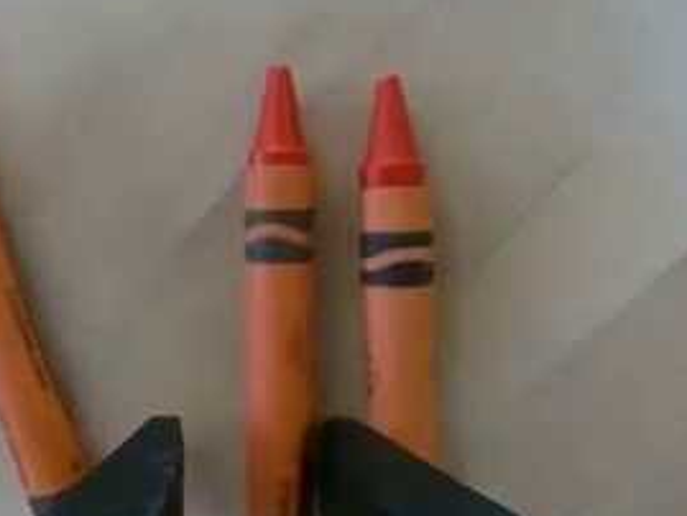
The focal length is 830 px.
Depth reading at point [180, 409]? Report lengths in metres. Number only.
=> 0.106
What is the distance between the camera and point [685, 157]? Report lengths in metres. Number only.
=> 0.104
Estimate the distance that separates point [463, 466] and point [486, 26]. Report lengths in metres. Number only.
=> 0.053
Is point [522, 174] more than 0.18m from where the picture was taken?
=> no
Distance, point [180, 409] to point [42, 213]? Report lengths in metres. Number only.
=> 0.031
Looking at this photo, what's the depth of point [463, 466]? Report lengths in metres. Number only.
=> 0.107
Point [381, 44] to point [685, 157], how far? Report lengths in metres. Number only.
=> 0.037
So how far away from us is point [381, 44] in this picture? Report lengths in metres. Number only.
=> 0.102
